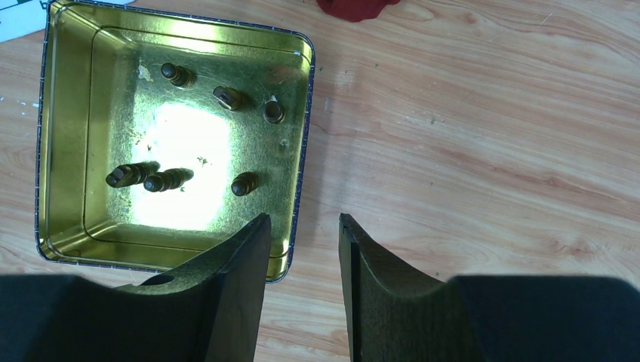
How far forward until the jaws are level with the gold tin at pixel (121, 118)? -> 12.0 centimeters along the approach axis.
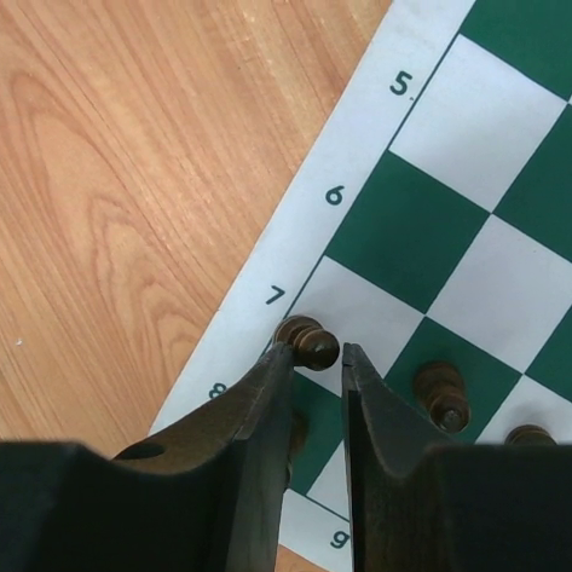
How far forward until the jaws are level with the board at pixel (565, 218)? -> 3.6 centimeters along the approach axis.
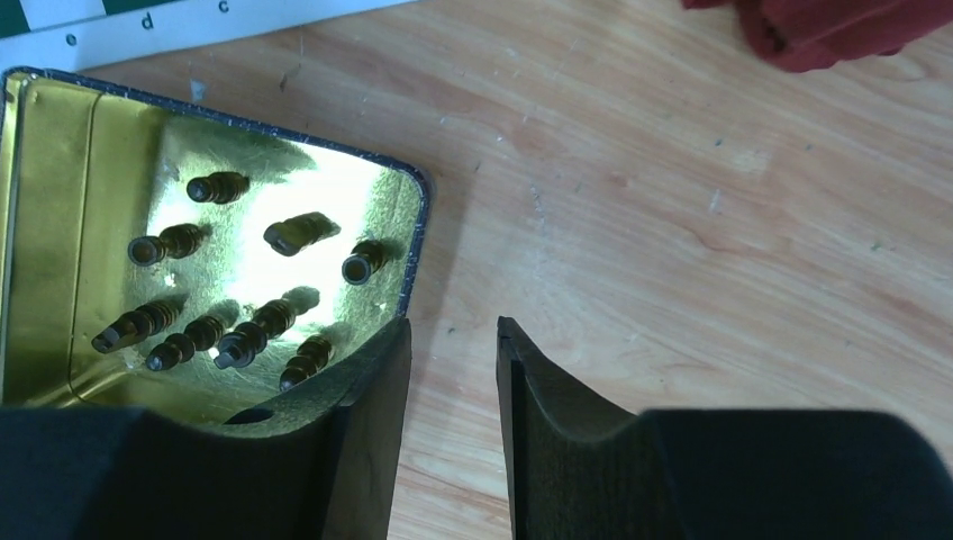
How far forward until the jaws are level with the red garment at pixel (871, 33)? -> 12.8 centimeters along the approach axis.
